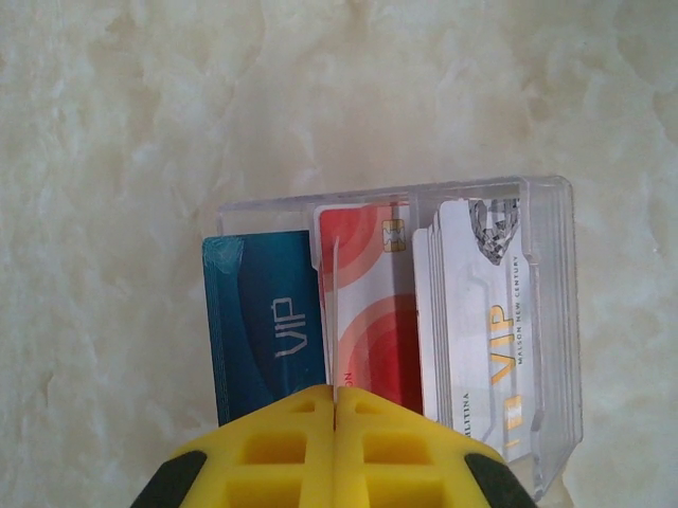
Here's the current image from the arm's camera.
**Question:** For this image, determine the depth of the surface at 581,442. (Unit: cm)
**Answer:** approximately 16.4 cm

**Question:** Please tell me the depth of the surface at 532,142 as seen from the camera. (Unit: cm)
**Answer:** approximately 16.2 cm

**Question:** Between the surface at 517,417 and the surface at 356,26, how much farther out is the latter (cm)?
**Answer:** approximately 3.9 cm

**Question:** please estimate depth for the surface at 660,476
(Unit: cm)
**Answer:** approximately 15.5 cm

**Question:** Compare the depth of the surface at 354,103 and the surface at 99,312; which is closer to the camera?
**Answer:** the surface at 354,103

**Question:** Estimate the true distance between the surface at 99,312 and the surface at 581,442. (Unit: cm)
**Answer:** approximately 26.9 cm

